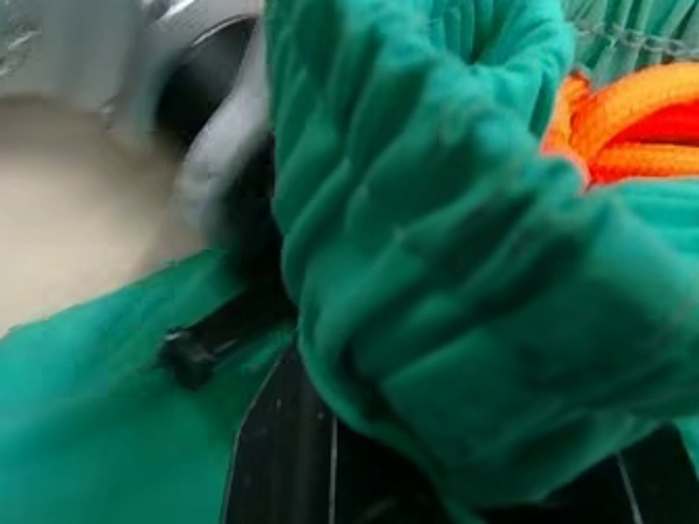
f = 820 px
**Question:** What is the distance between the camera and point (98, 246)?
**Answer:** The camera is 199 mm from point (98, 246).

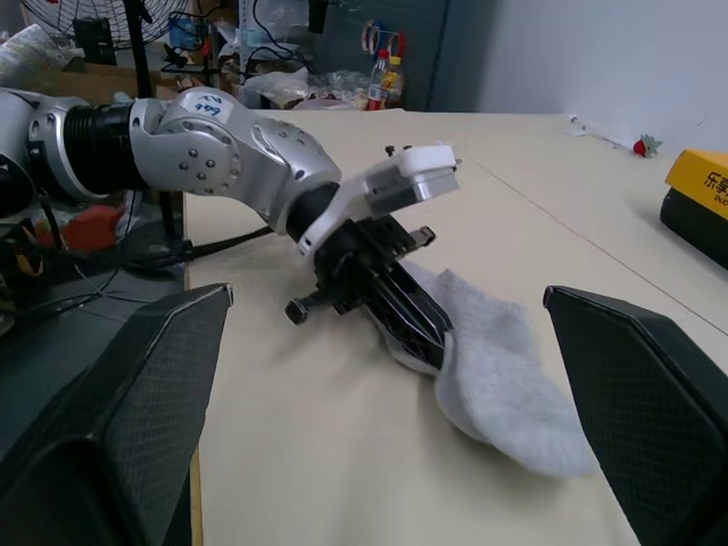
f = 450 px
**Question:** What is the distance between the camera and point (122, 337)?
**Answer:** The camera is 69 mm from point (122, 337).

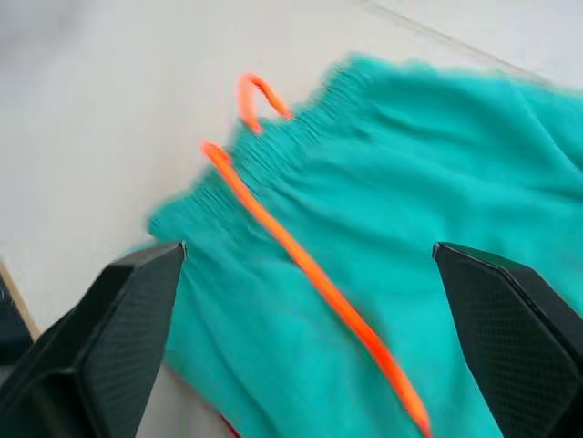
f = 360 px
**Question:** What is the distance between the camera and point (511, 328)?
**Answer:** The camera is 68 mm from point (511, 328).

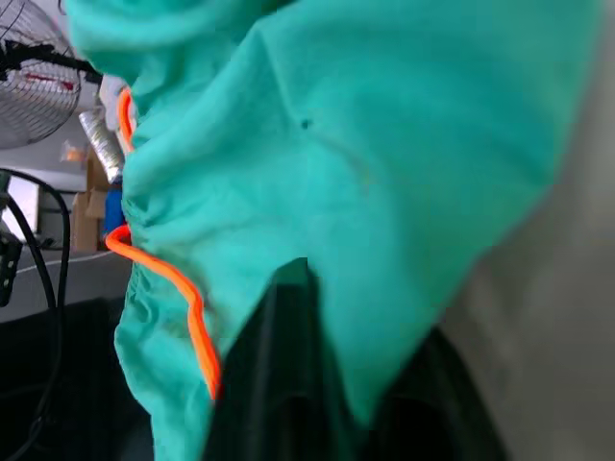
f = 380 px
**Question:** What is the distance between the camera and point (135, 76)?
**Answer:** The camera is 134 mm from point (135, 76).

